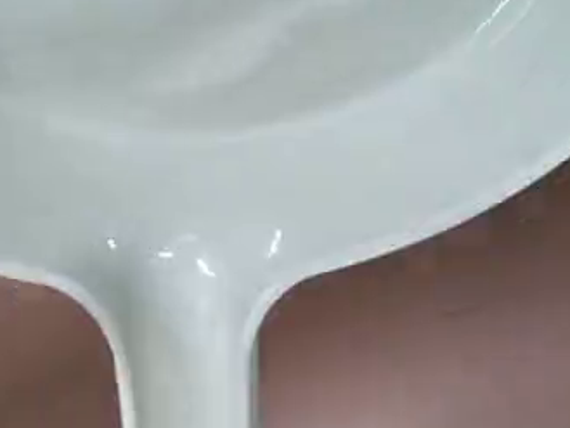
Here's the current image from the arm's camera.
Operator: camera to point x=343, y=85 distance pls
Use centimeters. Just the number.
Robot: 18.3
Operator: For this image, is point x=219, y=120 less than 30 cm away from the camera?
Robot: yes
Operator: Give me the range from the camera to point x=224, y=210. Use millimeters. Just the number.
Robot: 167
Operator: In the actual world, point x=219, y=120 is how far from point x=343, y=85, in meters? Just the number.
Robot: 0.035
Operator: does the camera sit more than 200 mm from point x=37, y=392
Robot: yes
